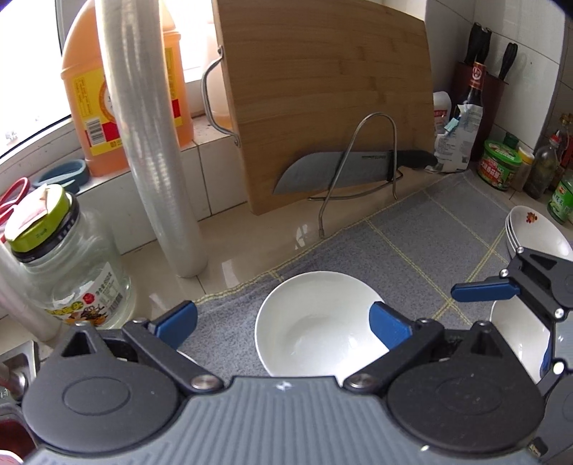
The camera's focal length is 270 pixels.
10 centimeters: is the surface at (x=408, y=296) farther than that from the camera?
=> yes
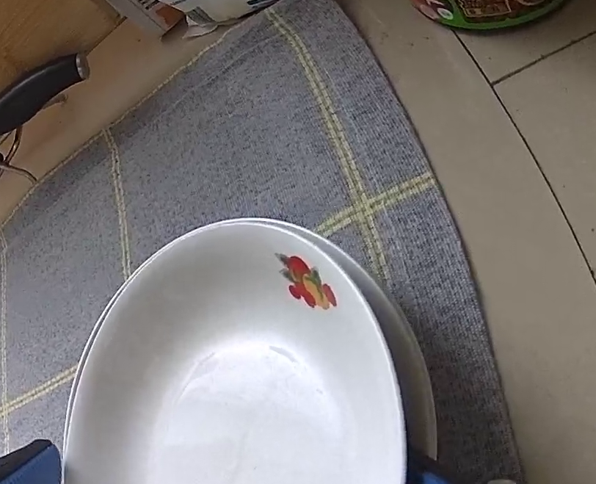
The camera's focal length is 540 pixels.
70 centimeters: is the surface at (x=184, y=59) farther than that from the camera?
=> no
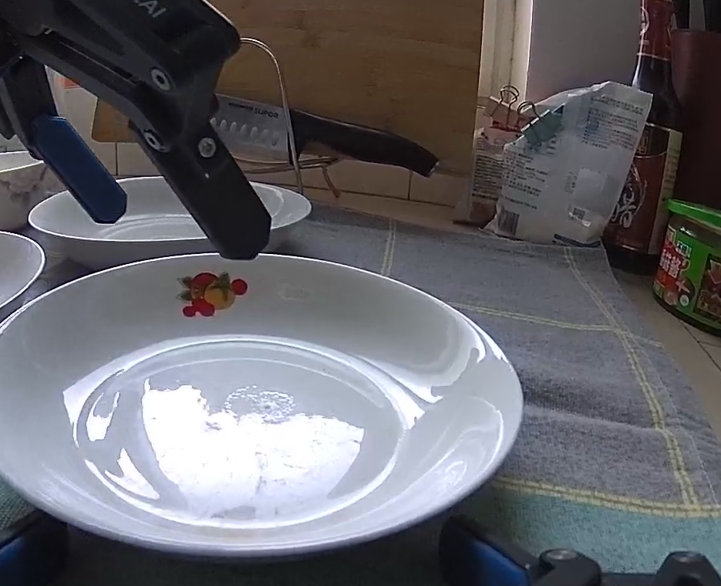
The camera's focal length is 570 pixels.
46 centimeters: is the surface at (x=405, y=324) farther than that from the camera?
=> no
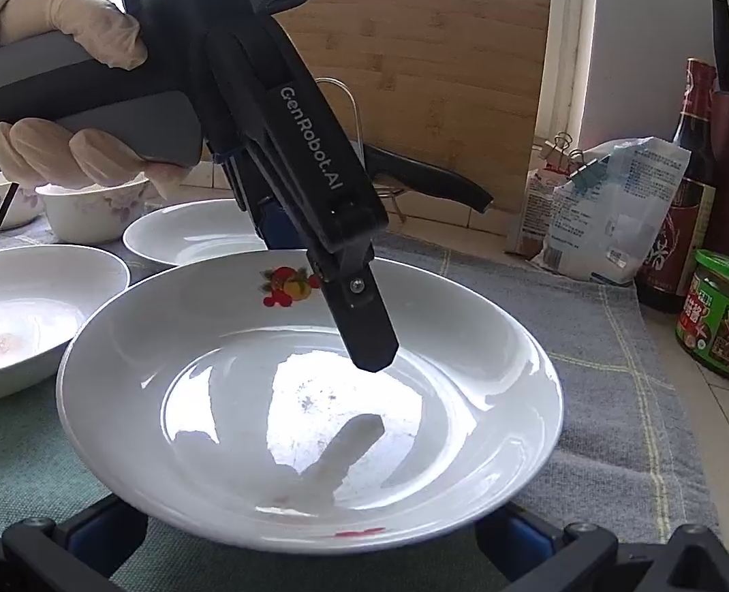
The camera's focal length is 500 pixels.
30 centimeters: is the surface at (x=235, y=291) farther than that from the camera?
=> no
